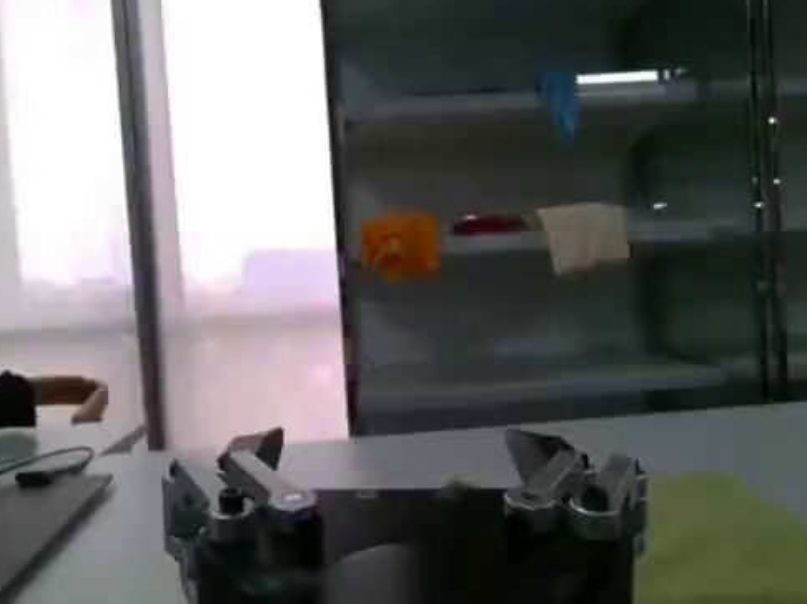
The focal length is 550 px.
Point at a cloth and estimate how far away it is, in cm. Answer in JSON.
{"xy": [584, 227], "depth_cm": 130.5}
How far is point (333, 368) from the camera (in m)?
1.882
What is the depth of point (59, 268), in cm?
189.9
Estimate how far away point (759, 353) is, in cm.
124.1
